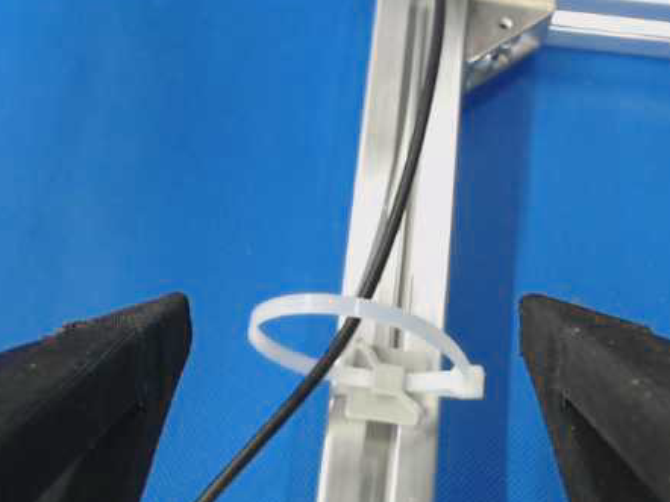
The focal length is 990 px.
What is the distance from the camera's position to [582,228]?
30.6 cm

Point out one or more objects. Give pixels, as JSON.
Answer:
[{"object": "wire", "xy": [399, 210]}]

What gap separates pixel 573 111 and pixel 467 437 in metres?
0.118

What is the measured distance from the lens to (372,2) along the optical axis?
345 millimetres

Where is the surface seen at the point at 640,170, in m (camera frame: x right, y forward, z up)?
(0.099, 0.316, 0.026)

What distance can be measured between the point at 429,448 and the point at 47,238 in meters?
0.135

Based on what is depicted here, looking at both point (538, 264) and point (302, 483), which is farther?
point (538, 264)

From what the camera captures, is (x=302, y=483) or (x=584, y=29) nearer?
(x=302, y=483)

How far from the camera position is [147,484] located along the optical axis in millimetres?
269

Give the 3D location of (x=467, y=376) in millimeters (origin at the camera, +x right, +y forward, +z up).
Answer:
(32, 240, -31)

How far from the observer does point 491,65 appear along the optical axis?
31.3 cm

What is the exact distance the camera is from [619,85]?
1.082 ft

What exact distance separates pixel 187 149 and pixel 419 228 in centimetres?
8.6

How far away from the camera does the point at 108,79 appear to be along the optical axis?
0.327 m

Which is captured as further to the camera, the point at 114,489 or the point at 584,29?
the point at 584,29

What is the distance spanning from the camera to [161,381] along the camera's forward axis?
13.9cm

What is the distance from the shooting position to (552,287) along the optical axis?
0.975ft

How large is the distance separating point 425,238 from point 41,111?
5.31 inches
